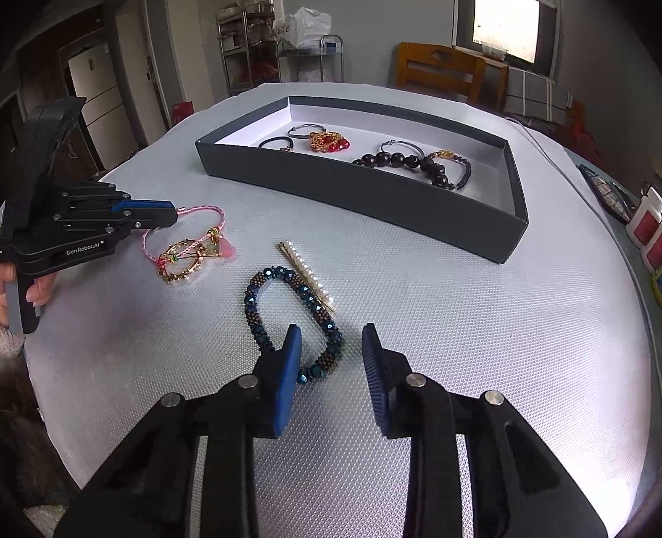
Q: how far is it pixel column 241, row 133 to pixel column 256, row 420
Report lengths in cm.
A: About 29.9 cm apart.
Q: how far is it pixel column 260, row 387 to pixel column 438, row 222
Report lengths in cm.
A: About 14.5 cm apart.
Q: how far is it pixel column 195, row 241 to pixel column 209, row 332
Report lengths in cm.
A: About 7.8 cm apart.
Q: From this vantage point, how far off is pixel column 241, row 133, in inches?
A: Roughly 10.4 in from the viewpoint.
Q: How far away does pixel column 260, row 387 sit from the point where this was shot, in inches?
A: Estimated at 2.9 in.
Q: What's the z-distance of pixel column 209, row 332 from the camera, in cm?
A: I'd say 13.2 cm.
